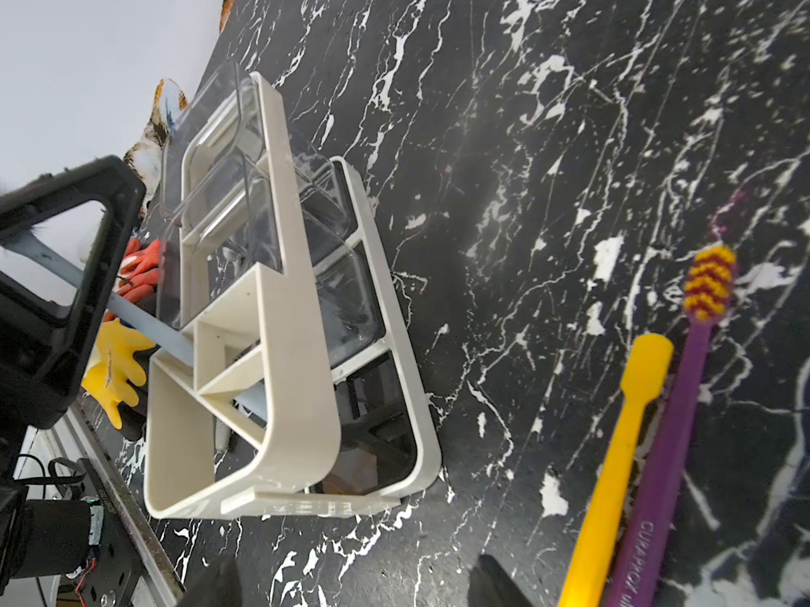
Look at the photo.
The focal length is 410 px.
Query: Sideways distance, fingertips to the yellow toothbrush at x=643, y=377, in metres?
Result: right by 0.11
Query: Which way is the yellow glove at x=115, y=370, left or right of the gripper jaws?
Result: left
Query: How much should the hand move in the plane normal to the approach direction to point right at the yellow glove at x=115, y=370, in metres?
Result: left by 0.25 / down by 0.13
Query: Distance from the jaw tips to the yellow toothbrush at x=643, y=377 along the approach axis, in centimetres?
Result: 7
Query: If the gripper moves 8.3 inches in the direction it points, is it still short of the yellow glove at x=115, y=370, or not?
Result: Yes
